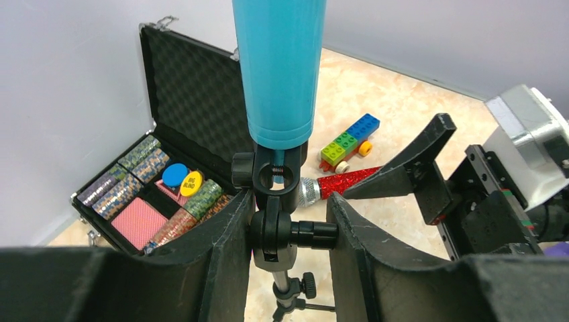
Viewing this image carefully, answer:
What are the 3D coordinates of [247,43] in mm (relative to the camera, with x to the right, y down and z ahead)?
(-14, -41, 100)

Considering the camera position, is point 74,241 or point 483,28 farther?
point 483,28

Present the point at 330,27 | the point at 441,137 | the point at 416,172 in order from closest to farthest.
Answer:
the point at 441,137 < the point at 416,172 < the point at 330,27

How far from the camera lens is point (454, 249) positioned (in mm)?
258

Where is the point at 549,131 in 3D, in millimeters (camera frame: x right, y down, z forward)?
(144, -17, 158)

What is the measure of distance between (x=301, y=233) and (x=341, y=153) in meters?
0.411

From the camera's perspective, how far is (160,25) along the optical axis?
1.577 feet

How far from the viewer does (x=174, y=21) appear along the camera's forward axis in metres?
0.487

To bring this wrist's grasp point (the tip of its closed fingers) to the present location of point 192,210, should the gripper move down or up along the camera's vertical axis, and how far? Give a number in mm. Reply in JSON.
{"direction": "down", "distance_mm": 63}

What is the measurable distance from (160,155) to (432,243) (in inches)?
20.12

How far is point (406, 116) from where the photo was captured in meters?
0.605

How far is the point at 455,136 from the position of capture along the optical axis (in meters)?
0.562

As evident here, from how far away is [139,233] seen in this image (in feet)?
1.627

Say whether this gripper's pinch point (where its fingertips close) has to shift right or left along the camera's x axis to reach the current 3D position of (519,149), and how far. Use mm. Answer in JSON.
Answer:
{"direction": "right", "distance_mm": 136}

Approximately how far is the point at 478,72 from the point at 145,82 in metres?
0.716

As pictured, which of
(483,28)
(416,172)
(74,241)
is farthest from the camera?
(483,28)

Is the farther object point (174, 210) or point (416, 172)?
point (174, 210)

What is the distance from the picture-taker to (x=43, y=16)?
41.1 centimetres

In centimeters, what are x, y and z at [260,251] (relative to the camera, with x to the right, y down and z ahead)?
(-1.0, 3.2, 10.2)

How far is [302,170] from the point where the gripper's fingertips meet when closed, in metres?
0.412

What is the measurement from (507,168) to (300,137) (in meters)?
0.170

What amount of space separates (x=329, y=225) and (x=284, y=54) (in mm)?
60

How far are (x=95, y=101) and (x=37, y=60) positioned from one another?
0.105 meters

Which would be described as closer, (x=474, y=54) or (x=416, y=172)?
(x=416, y=172)

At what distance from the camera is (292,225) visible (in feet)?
0.390

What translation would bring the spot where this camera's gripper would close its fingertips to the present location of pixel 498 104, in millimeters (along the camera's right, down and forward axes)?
(133, -55, 32)

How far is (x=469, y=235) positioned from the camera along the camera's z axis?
0.226 m
